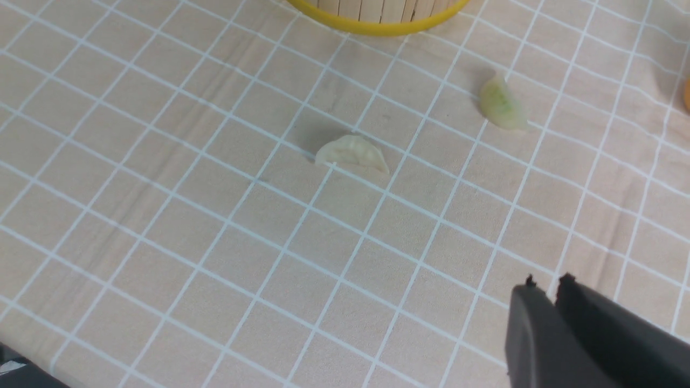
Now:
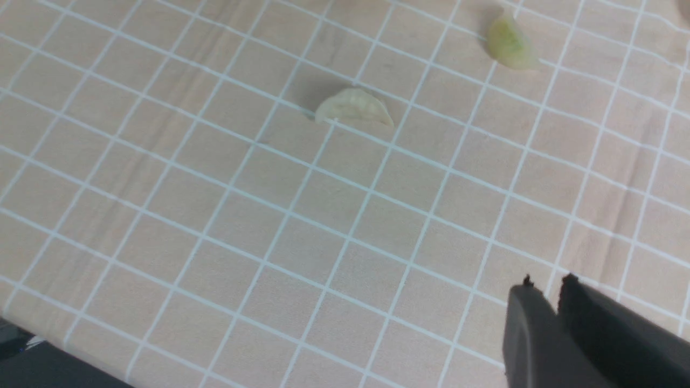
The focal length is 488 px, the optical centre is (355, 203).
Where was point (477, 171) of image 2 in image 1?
[466, 222]
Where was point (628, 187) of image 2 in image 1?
[609, 250]
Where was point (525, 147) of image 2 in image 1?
[512, 204]
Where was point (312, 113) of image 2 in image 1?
[313, 156]
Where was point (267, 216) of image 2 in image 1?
[262, 253]
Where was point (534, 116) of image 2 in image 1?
[521, 174]
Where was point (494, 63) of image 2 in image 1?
[485, 122]
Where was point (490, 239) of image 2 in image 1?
[477, 291]
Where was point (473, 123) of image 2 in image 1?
[464, 176]
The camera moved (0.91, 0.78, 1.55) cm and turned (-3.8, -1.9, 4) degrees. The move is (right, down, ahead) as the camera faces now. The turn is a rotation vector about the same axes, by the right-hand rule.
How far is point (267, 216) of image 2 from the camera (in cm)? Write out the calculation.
Match in image 1: (262, 253)
Lens distortion: small
Corrected for the turn = (262, 253) rotated by (3.8, 1.9, -4) degrees = (282, 226)
Shift in x = 282 - 267 = 15 px
Pixels from centre = 282 - 355 = -73 px
Depth = (focal length × move right - pixels from centre × move ahead) / shift = (488 × 0.91 - (-73) × 1.55) / 15 = (444.08 - (-113.15)) / 15 = 557.23 / 15 = 37.1 cm
